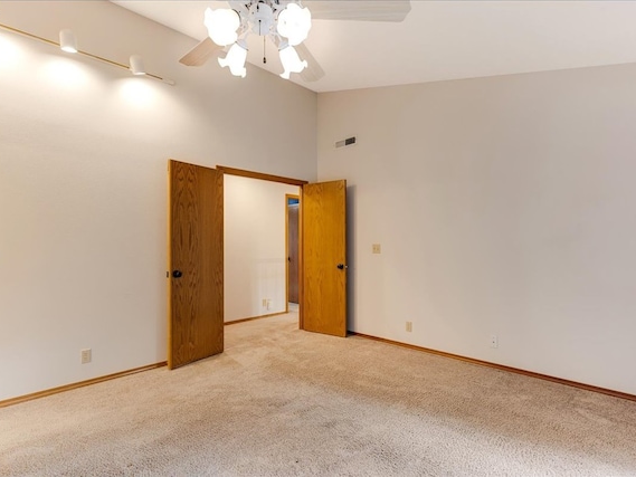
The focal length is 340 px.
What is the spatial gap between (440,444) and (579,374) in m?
1.74

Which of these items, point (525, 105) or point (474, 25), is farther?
point (525, 105)

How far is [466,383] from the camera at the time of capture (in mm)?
3016

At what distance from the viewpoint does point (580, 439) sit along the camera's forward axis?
7.18ft

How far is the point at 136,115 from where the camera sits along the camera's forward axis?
3.10m

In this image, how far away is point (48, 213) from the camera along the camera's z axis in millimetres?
2613

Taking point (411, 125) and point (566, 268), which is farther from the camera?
point (411, 125)

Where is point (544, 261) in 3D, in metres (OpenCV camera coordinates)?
(2.03, 0.21, 3.14)

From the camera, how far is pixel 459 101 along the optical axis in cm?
362

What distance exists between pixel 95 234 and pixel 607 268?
168 inches

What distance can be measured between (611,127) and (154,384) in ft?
14.2

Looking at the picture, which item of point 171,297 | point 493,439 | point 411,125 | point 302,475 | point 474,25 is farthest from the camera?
point 411,125

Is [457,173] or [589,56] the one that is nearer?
[589,56]

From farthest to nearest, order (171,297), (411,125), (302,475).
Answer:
1. (411,125)
2. (171,297)
3. (302,475)

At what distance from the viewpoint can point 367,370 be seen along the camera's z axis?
10.8ft

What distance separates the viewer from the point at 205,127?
11.9ft

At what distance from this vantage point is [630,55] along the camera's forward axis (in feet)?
8.81

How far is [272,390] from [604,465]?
214 centimetres

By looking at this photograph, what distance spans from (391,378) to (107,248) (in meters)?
2.79

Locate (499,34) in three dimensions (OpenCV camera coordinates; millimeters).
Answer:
(1382, -1567, 2662)

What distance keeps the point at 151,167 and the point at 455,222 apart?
3127 millimetres

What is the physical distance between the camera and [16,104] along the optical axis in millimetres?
2467

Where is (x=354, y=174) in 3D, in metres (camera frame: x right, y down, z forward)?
(0.48, -0.84, 4.50)
